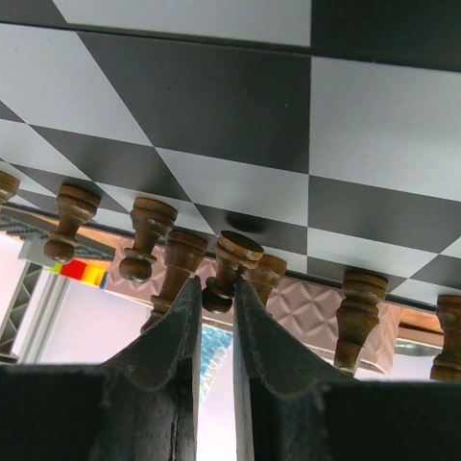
I need to line up with the dark brown pawn at (231, 265). How far sideways, in centimetres?
0.4 cm right

Left or right of the gripper: the board at (403, 125)?
Right

